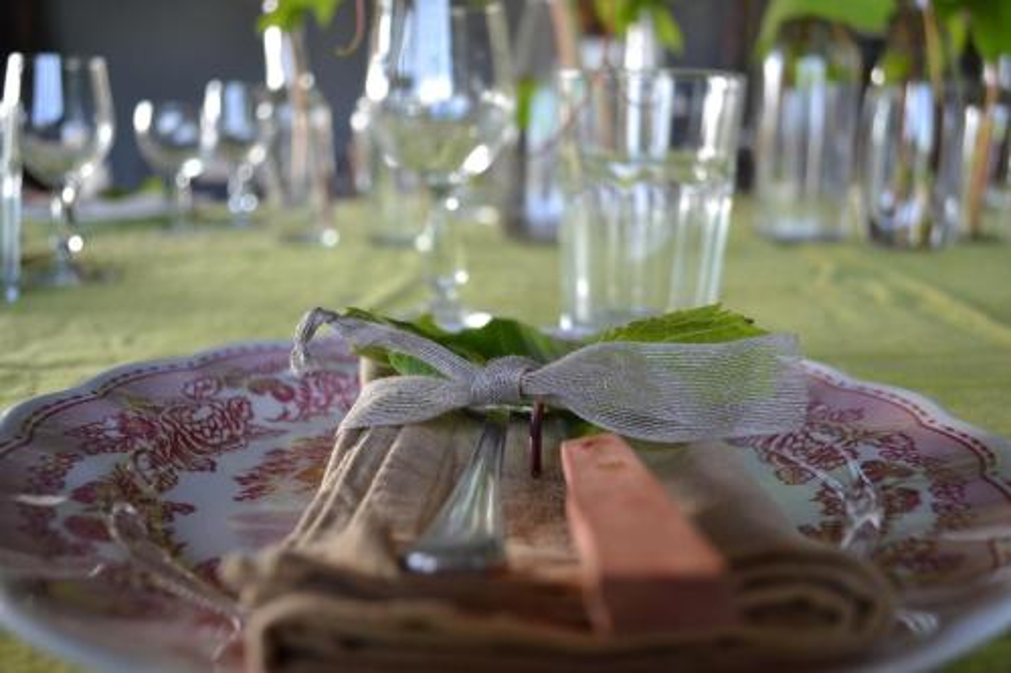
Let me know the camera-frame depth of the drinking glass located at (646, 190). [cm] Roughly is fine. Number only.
68
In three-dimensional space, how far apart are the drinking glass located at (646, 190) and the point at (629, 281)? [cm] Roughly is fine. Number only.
4
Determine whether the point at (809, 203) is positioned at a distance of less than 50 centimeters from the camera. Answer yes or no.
no
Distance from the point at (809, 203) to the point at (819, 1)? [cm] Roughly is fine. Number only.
15
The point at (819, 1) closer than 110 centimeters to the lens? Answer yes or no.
yes
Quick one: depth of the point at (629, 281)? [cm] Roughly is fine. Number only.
69
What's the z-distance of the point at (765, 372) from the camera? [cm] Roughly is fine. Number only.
48
